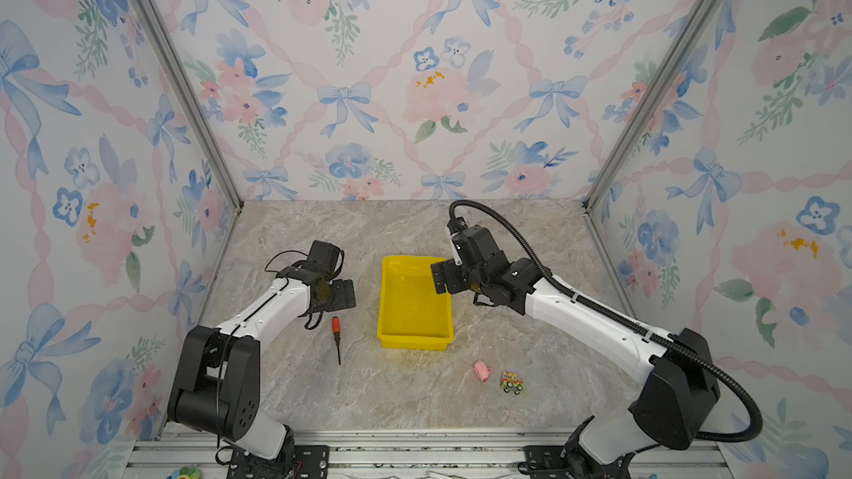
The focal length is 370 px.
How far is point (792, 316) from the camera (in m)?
0.63
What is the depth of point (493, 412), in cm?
82.2
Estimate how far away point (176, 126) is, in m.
0.93
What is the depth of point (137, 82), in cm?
79.0
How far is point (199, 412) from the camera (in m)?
0.45
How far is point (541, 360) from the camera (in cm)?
90.0
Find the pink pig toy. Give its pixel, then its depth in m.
(480, 368), 0.860 m
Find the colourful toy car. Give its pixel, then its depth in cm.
(509, 381), 84.0 cm
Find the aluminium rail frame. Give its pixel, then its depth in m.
(372, 474), 0.754 m
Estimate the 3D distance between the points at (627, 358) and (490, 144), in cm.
76.8
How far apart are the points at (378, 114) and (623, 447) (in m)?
0.89
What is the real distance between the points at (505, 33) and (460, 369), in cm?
79.6
